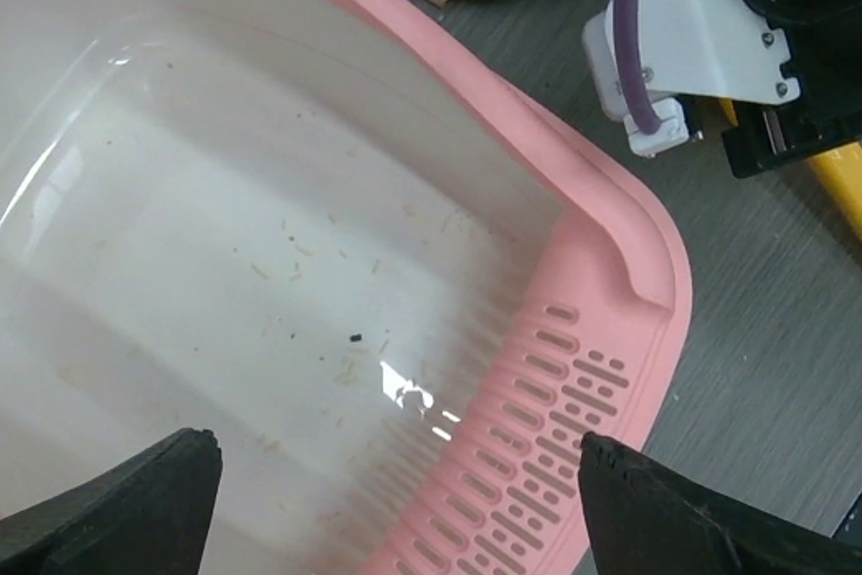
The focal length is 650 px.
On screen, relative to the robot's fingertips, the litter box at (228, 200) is higher.
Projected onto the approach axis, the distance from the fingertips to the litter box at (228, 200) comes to 22 cm.
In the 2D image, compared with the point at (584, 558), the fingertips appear higher.
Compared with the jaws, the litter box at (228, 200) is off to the left.
